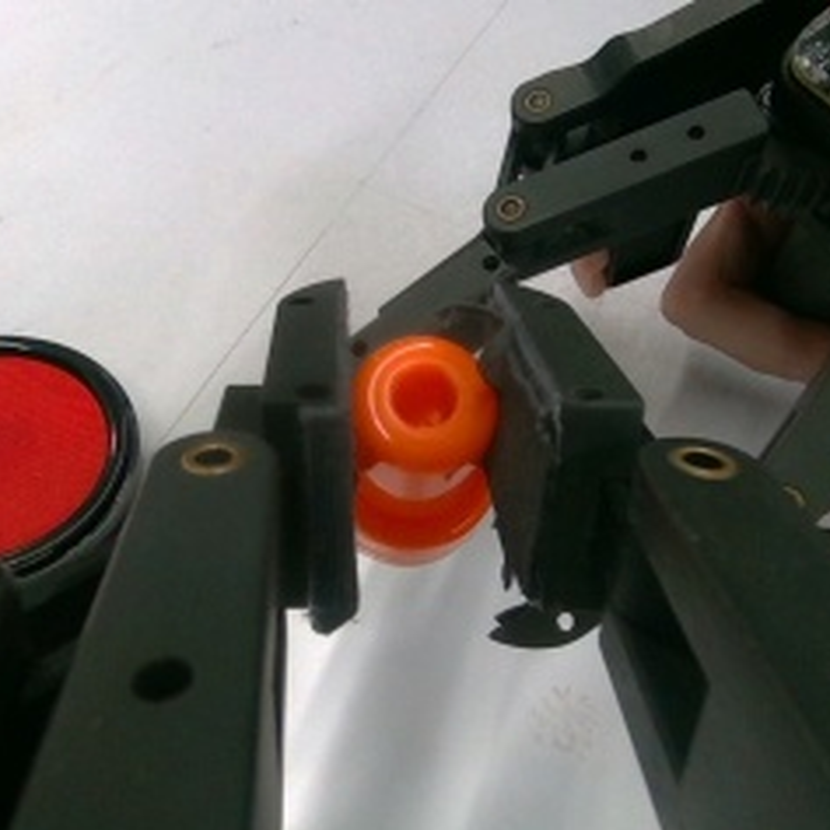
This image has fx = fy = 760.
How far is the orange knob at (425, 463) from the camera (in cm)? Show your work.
Real size ≈ 3.4 cm
Endpoints: (425, 337), (425, 562)
Size in the image = 562 − 337 = 225 px
Distance = focal length × real size ÷ size in the image = 760 × 3.4 ÷ 225 = 11.5 cm
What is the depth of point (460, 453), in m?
0.103
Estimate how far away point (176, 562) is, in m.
0.065
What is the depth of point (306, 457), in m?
0.086
